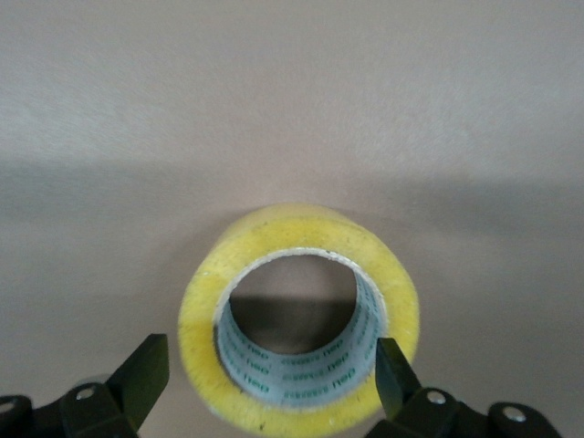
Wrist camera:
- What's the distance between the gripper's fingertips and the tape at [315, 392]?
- 0.030 m
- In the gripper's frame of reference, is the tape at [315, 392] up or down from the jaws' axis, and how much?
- down by 0.022 m
